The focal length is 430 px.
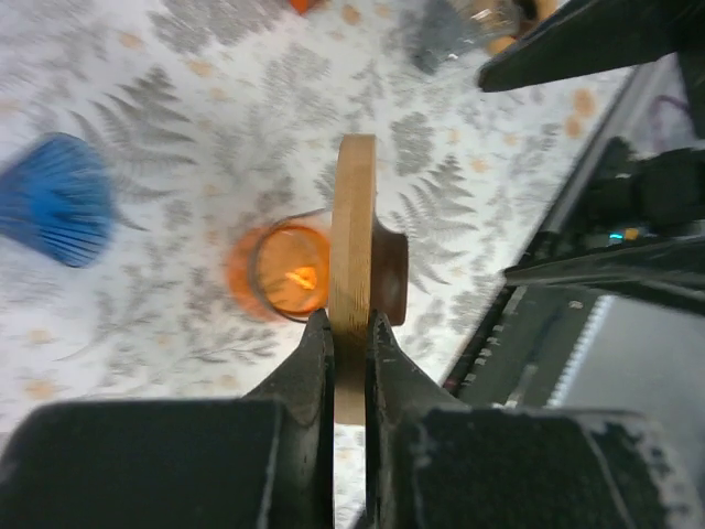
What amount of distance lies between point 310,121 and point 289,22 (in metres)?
0.099

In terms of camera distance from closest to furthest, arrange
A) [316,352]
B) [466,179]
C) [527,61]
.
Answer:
1. [316,352]
2. [527,61]
3. [466,179]

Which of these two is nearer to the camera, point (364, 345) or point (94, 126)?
point (364, 345)

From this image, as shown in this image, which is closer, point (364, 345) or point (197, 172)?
point (364, 345)

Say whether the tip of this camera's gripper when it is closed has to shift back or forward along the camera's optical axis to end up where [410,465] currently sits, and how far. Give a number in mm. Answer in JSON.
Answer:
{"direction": "back", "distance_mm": 116}

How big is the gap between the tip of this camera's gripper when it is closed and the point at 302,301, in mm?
264

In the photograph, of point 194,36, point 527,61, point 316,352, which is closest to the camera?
point 316,352

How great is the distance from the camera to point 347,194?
0.134m

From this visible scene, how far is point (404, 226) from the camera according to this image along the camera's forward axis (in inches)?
17.87

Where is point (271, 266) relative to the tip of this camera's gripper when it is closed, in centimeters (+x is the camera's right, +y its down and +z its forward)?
(-7.9, -1.9, 25.0)

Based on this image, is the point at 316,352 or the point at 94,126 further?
the point at 94,126

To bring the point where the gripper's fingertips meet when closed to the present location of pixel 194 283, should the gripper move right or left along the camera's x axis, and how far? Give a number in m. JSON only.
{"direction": "left", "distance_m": 0.142}

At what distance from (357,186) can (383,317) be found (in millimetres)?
42

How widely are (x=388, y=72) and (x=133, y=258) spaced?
0.311 m

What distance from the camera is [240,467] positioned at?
3.1 centimetres

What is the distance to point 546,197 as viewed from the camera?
52.6 cm

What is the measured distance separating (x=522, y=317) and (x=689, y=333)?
0.300 m

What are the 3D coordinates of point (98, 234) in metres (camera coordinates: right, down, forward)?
(-0.214, -0.026, 0.351)

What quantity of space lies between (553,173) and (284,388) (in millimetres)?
533

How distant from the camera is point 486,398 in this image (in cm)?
47.6

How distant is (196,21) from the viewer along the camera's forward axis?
387mm

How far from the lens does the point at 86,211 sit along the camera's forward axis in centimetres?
34.9

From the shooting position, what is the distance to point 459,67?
489 mm

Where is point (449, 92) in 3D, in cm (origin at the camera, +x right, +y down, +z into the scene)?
(10.2, -19.5, 48.2)

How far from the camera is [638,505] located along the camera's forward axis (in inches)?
1.14

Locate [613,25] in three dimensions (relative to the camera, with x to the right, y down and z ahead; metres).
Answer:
(0.091, -0.086, 0.153)

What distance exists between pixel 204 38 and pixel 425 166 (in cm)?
24.7
